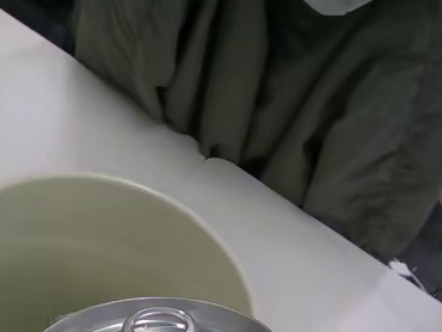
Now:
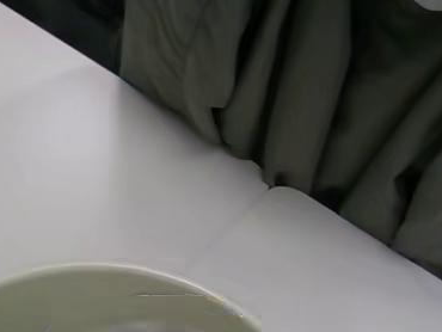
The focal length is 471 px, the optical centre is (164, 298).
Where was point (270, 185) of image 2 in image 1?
[206, 156]
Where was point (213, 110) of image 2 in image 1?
[158, 89]
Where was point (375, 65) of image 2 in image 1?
[285, 56]
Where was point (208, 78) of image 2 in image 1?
[154, 61]
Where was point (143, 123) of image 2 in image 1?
[97, 100]
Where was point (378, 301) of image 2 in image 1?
[291, 250]
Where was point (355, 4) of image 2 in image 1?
[269, 7]
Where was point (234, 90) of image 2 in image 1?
[175, 72]
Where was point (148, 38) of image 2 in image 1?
[103, 25]
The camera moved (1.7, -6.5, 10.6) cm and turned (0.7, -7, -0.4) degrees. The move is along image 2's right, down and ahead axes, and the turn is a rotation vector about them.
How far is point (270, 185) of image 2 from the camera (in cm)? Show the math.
In image 1: (206, 156)
Lens distortion: small
Corrected for the turn = (206, 156) rotated by (-0.7, 7, 0.4) degrees = (266, 160)
Parallax in y = 160 − 185 = -25 px
Pixels from centre = 160 − 298 = -138 px
Depth = (focal length × move down − pixels from centre × move ahead) / parallax = (471 × (-6.5) − (-138) × 10.6) / (-25) = (-3061.5 − (-1462.8)) / (-25) = -1598.7 / (-25) = 63.9 cm
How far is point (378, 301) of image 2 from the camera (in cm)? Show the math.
In image 1: (291, 250)
Lens distortion: small
Corrected for the turn = (291, 250) rotated by (-0.7, 7, 0.4) degrees = (355, 255)
Parallax in y = 255 − 301 = -46 px
Pixels from centre = 255 − 298 = -43 px
Depth = (focal length × move down − pixels from centre × move ahead) / parallax = (471 × (-6.5) − (-43) × 10.6) / (-46) = (-3061.5 − (-455.8)) / (-46) = -2605.7 / (-46) = 56.6 cm
